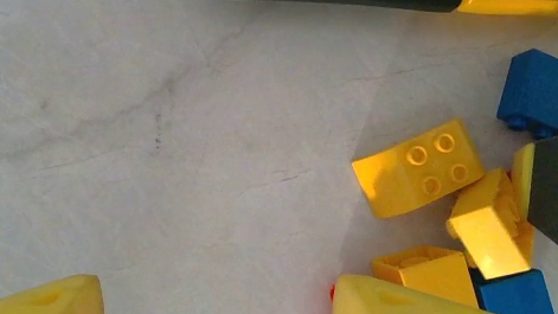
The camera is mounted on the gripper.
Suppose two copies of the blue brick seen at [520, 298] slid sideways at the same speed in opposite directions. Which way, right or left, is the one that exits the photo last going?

left

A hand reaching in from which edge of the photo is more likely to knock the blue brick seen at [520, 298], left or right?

right

